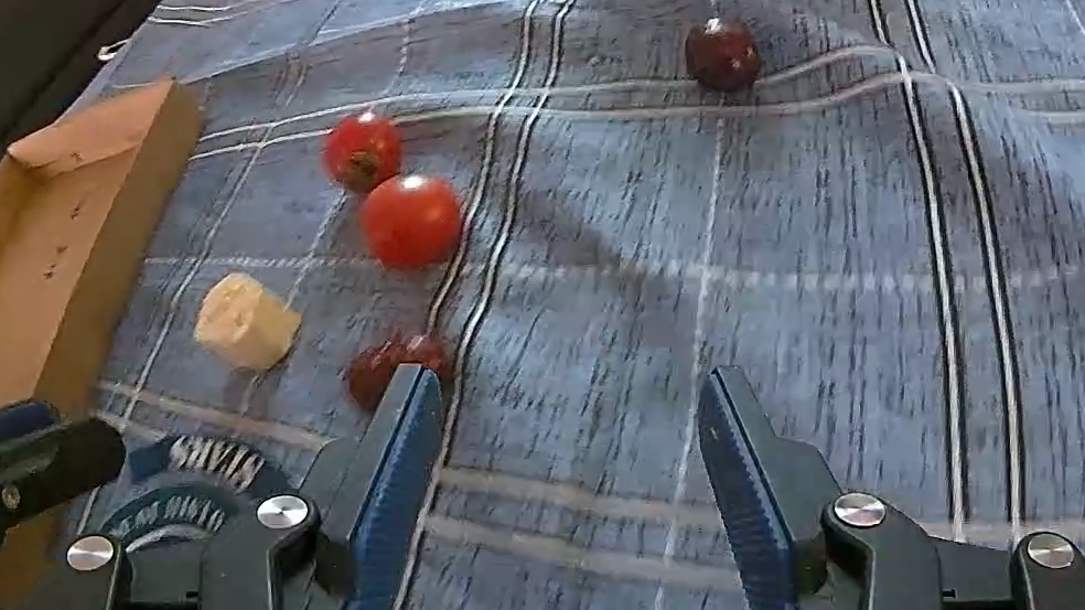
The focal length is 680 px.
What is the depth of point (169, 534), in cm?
18.9
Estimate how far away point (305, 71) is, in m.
0.35
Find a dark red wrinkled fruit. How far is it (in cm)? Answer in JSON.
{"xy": [722, 56], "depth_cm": 23.1}
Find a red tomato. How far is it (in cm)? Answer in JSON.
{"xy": [410, 216], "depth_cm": 22.0}
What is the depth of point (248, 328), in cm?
20.9
